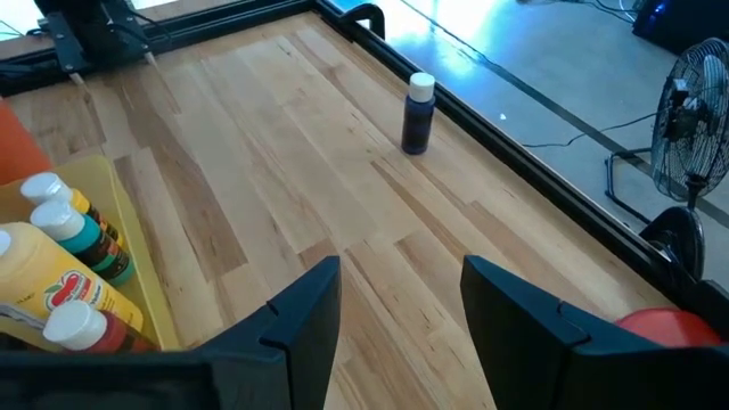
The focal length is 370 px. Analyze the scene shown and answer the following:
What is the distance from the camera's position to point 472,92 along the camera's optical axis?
1972mm

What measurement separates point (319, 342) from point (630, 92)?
245.9 centimetres

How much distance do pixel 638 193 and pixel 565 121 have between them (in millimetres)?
496

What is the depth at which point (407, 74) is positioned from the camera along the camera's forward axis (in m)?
0.559

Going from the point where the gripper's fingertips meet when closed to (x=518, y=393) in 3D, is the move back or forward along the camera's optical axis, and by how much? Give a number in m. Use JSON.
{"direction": "back", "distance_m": 0.036}

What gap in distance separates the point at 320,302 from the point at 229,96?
53.8cm

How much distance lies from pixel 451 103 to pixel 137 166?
0.417 meters

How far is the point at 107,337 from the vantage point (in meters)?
0.249

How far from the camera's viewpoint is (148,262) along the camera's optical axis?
349 mm

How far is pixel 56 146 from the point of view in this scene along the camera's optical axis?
0.473 m

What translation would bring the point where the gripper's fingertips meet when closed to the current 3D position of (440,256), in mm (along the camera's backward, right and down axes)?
(-268, 59, 35)

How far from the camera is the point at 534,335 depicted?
0.067m

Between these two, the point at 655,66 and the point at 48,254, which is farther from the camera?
the point at 655,66

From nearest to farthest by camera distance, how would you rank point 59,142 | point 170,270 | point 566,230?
point 170,270 → point 566,230 → point 59,142

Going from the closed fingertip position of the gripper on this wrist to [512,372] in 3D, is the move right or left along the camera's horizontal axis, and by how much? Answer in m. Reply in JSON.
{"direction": "right", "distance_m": 0.018}

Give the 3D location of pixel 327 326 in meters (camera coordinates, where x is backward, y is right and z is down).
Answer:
(-0.083, -0.010, 0.027)

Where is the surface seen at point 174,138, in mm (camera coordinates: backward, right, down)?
(-483, -261, -88)

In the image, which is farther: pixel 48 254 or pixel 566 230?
pixel 566 230

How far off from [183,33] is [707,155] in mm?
1479

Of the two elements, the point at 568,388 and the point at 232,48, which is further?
the point at 232,48

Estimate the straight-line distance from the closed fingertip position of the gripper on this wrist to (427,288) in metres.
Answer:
0.258

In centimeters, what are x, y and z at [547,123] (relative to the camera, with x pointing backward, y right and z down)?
(-182.0, 86.8, -40.3)

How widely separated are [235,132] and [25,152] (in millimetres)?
212

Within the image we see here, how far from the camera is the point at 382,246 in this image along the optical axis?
0.385m

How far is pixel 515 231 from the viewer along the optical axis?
0.397 meters

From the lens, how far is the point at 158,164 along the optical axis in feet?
1.489

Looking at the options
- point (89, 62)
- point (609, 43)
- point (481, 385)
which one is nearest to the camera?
point (481, 385)
